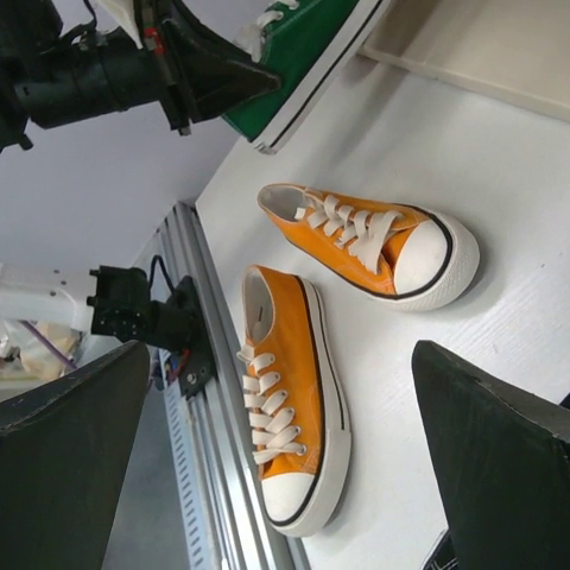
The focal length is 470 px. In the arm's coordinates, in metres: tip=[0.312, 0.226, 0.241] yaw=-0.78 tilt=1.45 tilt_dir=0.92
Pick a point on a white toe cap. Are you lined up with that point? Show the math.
White toe cap: at (424, 252)
Where the gripper would land if lowered straight down: (543, 447)
Gap right in the image ~ -0.033 m
Gap up in the image ~ 0.140 m
Image right, in the arm's axes = (cos(yaw), sin(yaw)) = (cos(-0.78), sin(-0.78)) = (0.711, -0.703)
Image up, in the arm's axes = (-sin(yaw), cos(yaw)) = (0.703, 0.711)
Move = gap right * image right + gap up * image up = -0.033 * (0.711, -0.703) + 0.140 * (0.703, 0.711) = (0.075, 0.123) m
New position = tip + move = (0.312, 0.226) + (0.075, 0.123) = (0.387, 0.349) m
Length of the move = sqrt(0.075**2 + 0.123**2) = 0.144 m
Lined up (within 0.02 m)? 0.144 >= 0.02, so no
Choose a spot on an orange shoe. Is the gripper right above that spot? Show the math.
Orange shoe: at (292, 391)
Where the gripper would land if lowered straight down: (543, 447)
Gap right in the image ~ -0.184 m
Gap up in the image ~ 0.070 m
Image right, in the arm's axes = (cos(yaw), sin(yaw)) = (cos(-0.78), sin(-0.78)) = (0.711, -0.703)
Image up, in the arm's axes = (-sin(yaw), cos(yaw)) = (0.703, 0.711)
Move = gap right * image right + gap up * image up = -0.184 * (0.711, -0.703) + 0.070 * (0.703, 0.711) = (-0.082, 0.179) m
New position = tip + move = (0.312, 0.226) + (-0.082, 0.179) = (0.230, 0.405) m
Length of the move = sqrt((-0.082)**2 + 0.179**2) = 0.197 m
Lined up (within 0.02 m)? 0.197 >= 0.02, so no
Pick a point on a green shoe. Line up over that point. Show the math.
Green shoe: at (303, 40)
Where the gripper would land if lowered straight down: (543, 447)
Gap right in the image ~ -0.063 m
Gap up in the image ~ 0.331 m
Image right, in the arm's axes = (cos(yaw), sin(yaw)) = (cos(-0.78), sin(-0.78)) = (0.711, -0.703)
Image up, in the arm's axes = (-sin(yaw), cos(yaw)) = (0.703, 0.711)
Move = gap right * image right + gap up * image up = -0.063 * (0.711, -0.703) + 0.331 * (0.703, 0.711) = (0.188, 0.280) m
New position = tip + move = (0.312, 0.226) + (0.188, 0.280) = (0.500, 0.506) m
Length of the move = sqrt(0.188**2 + 0.280**2) = 0.337 m
Lined up before moving (within 0.02 m)? 0.337 >= 0.02, so no
